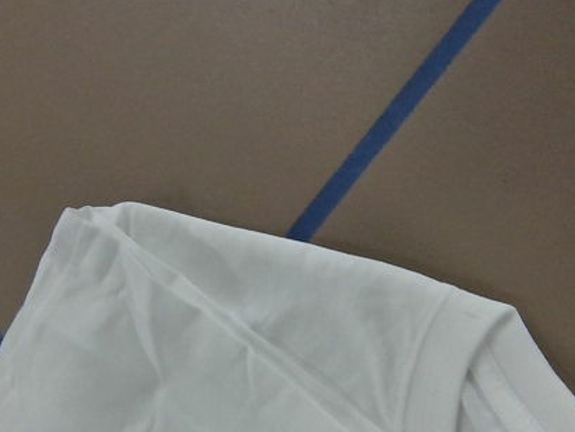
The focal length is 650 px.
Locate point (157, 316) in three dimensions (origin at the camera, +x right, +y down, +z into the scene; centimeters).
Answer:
(-5.7, 4.4, 28.7)

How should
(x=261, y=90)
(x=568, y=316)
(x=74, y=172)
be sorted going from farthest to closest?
(x=74, y=172), (x=261, y=90), (x=568, y=316)

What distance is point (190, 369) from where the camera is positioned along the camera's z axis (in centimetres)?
28.1

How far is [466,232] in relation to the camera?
260 millimetres

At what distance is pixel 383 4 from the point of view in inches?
10.98

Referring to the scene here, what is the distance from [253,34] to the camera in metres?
0.30

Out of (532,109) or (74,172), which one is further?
(74,172)

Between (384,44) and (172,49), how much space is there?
0.341ft

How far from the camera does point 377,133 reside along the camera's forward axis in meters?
0.28

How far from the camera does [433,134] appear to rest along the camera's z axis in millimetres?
268

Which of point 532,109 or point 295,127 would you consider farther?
point 295,127

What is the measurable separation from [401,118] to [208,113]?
0.297 ft

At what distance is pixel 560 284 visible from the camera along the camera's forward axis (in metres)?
0.25

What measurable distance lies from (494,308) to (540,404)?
0.130 ft

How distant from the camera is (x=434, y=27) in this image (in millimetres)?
271

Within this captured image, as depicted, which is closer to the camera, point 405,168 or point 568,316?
point 568,316

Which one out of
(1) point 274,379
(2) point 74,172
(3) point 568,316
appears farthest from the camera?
(2) point 74,172

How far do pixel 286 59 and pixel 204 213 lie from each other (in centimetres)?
7.9

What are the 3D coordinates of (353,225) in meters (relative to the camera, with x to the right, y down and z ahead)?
(0.028, 0.004, 0.274)

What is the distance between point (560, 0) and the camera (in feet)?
0.85

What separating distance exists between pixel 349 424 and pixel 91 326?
0.12 meters

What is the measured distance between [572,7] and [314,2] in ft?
0.36

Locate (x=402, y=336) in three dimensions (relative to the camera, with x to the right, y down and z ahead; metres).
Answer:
(0.046, 0.048, 0.256)
